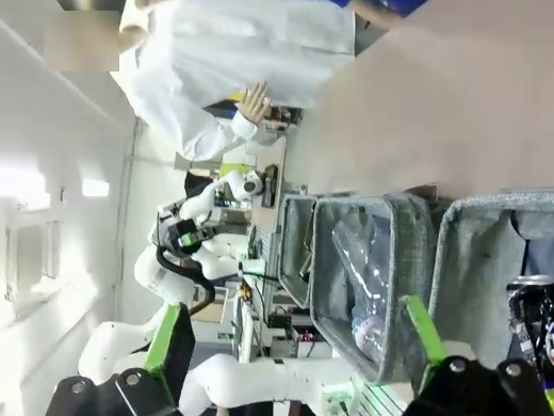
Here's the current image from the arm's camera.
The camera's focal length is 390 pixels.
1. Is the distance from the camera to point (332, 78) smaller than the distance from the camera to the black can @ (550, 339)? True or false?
False
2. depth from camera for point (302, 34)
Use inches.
Roughly 41.5 inches
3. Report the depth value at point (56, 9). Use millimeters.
Roughly 2427 millimeters
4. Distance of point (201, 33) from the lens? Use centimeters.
Roughly 101.6 centimeters
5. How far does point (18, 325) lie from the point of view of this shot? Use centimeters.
Roughly 231.7 centimeters
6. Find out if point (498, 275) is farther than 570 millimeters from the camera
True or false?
False
